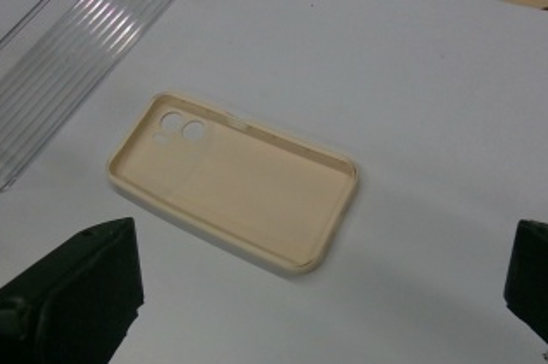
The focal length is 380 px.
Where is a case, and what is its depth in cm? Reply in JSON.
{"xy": [235, 192], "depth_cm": 25.4}
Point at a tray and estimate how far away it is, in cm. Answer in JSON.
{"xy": [44, 78], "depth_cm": 32.4}
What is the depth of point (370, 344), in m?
0.206
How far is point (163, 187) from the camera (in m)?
0.265
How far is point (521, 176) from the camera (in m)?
0.227
